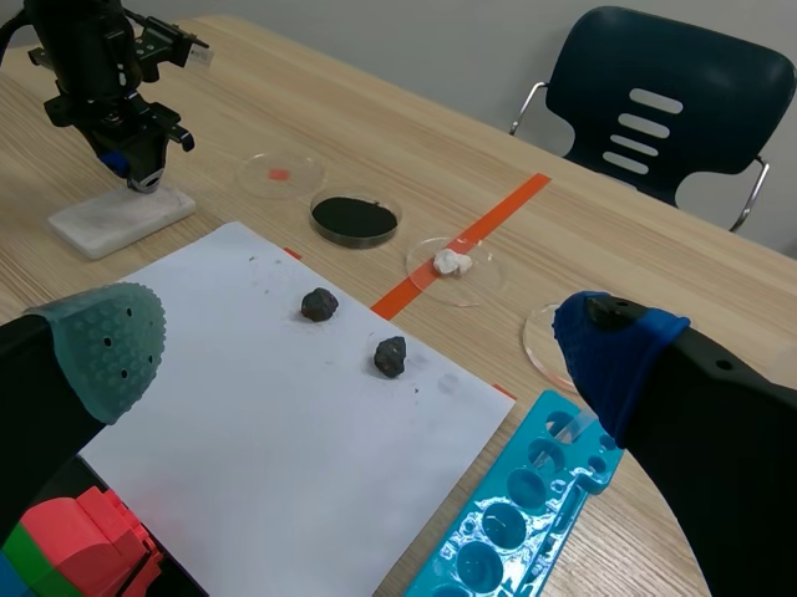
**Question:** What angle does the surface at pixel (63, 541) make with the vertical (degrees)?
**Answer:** about 76°

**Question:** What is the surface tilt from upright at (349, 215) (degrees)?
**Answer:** about 87°

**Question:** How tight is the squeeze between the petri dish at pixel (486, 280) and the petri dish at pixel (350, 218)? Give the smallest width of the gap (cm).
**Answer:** about 2.6 centimeters

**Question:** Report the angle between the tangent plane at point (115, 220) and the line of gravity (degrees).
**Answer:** about 88°

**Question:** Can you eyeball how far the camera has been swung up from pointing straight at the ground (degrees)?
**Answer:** about 45°

